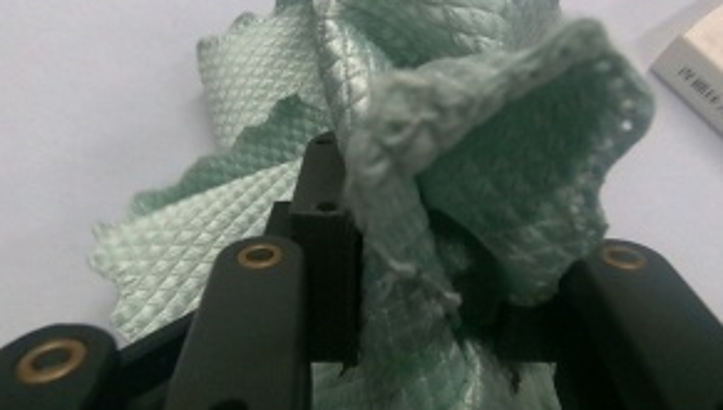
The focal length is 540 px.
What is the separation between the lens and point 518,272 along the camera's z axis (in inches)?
2.97

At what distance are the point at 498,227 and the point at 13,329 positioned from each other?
119 mm

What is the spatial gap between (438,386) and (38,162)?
0.125 meters

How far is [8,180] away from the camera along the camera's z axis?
144 mm

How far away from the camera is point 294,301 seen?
66mm

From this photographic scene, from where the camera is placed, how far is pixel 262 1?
0.552 ft

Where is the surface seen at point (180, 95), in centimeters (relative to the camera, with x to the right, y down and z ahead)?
(-5.2, -3.1, 15.5)

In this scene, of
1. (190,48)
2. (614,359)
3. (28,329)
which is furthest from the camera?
(190,48)

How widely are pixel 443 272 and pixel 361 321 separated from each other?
0.55 inches

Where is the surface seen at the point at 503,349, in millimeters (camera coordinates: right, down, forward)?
(21, 21, 79)

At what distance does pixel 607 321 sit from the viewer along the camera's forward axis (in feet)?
0.210

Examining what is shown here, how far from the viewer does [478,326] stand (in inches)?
3.20

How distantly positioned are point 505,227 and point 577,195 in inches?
0.42

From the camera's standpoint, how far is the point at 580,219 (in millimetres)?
72

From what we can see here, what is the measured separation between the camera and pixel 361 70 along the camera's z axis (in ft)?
0.252

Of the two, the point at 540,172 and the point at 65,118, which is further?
the point at 65,118

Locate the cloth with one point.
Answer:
[473, 135]

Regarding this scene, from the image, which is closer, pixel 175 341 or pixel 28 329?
pixel 175 341
